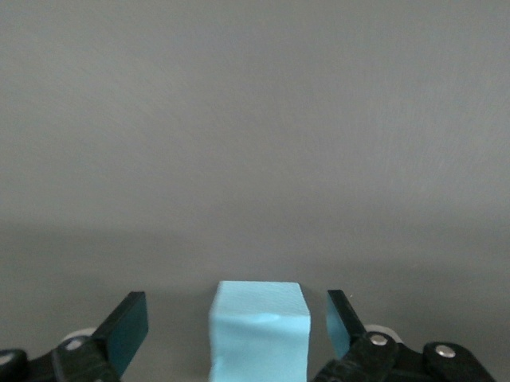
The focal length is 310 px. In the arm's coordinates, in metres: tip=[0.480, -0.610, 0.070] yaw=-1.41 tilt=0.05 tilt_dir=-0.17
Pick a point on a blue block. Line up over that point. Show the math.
Blue block: at (259, 320)
Spot straight below the gripper: (243, 266)
Error right in the image ≈ 0.012 m
Error up in the image ≈ -0.022 m
Image right, in the arm's axes = (cos(yaw), sin(yaw)) = (cos(-1.41), sin(-1.41)) = (0.160, -0.987)
Image up, in the arm's axes = (-sin(yaw), cos(yaw)) = (0.987, 0.160)
Move = error right * image right + error up * image up = 0.012 * (0.160, -0.987) + (-0.022) * (0.987, 0.160) = (-0.020, -0.015) m
New position = tip + move = (0.480, -0.610) + (-0.020, -0.015) = (0.460, -0.625) m
Length of the move = sqrt((-0.020)^2 + (-0.015)^2) = 0.025 m
Lined up before moving (within 0.02 m)? 0.025 >= 0.02, so no
